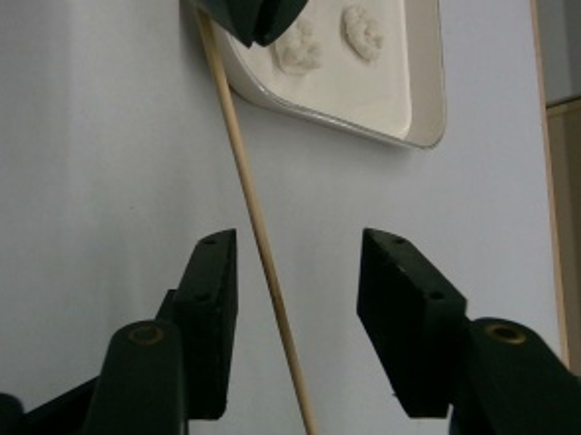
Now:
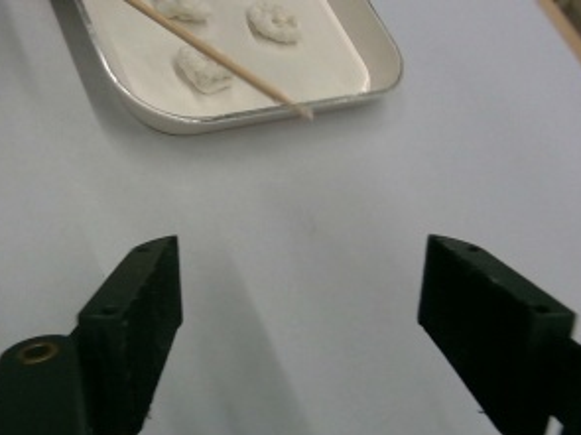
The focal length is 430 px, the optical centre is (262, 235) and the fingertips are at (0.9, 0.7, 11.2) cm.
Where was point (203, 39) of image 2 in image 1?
[301, 16]
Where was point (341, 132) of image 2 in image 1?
[371, 164]
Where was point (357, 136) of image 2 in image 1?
[381, 173]
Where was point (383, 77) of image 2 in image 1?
[422, 134]
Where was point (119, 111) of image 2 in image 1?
[198, 40]
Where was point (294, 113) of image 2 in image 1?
[348, 130]
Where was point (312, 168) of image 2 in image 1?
[338, 185]
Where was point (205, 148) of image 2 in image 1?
[263, 124]
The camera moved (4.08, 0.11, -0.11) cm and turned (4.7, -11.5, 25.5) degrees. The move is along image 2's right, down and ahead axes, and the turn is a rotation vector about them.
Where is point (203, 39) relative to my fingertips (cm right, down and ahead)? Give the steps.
Match in image 1: (301, 16)
Lens distortion: small
Without the rotation = (301, 16) rotated by (-4.7, 11.5, -25.5) degrees = (294, 41)
Shift in x = 294 − 203 = 91 px
Pixels from centre = 294 − 262 = 32 px
Depth = (focal length × move right − pixels from centre × move ahead) ÷ shift = (430 × 4.08 − 32 × (-0.11)) ÷ 91 = (1754.4 − (-3.52)) ÷ 91 = 1757.92 ÷ 91 = 19.3 cm
Right of the camera = (x − centre x) × depth ÷ focal length = (203 − 262) × 19.3 ÷ 430 = -2.6 cm
Down from the camera = (y − centre y) × depth ÷ focal length = (39 − 235) × 19.3 ÷ 430 = -8.8 cm
Offset = (right, down, depth) − fingertips = (-2.6, -8.8, 19.3) − (0.9, 0.7, 11.2) = (-3.5, -9.5, 8.1) cm
Between the fingers? no
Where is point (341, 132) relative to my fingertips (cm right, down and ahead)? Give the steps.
Match in image 1: (371, 164)
Lens distortion: small
Without the rotation = (371, 164) rotated by (-4.7, 11.5, -25.5) degrees = (427, 134)
Shift in x = 427 − 341 = 86 px
Pixels from centre = 427 − 262 = 165 px
Depth = (focal length × move right − pixels from centre × move ahead) ÷ shift = (430 × 4.08 − 165 × (-0.11)) ÷ 86 = (1754.4 − (-18.15)) ÷ 86 = 1772.55 ÷ 86 = 20.6 cm
Right of the camera = (x − centre x) × depth ÷ focal length = (341 − 262) × 20.6 ÷ 430 = 3.8 cm
Down from the camera = (y − centre y) × depth ÷ focal length = (132 − 235) × 20.6 ÷ 430 = -4.9 cm
Offset = (right, down, depth) − fingertips = (3.8, -4.9, 20.6) − (0.9, 0.7, 11.2) = (2.9, -5.6, 9.4) cm
Between the fingers? no
